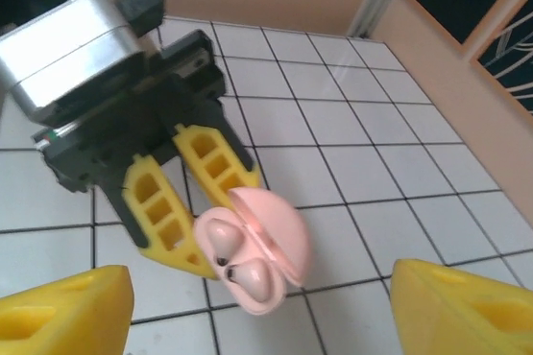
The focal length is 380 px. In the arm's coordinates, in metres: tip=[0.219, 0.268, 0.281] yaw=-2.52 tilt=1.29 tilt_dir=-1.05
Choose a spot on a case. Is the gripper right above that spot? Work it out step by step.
Case: pixel (266, 296)
Where the gripper would land: below the picture
Gap right in the picture ≈ 0.020 m
Gap up in the picture ≈ 0.020 m
Picture right, in the arm's axes = (cos(yaw), sin(yaw)) = (cos(-2.52), sin(-2.52)) = (-0.813, -0.582)
Picture up, in the arm's axes = (-sin(yaw), cos(yaw)) = (0.582, -0.813)
Move = gap right × picture right + gap up × picture up = 0.020 × (-0.813, -0.582) + 0.020 × (0.582, -0.813) = (-0.005, -0.028) m
New position = tip + move = (0.219, 0.268) + (-0.005, -0.028) = (0.214, 0.240) m
Distance to move = √((-0.005)² + (-0.028)²) = 0.028 m
Lined up (within 0.02 m)? 0.028 ≥ 0.02, so no
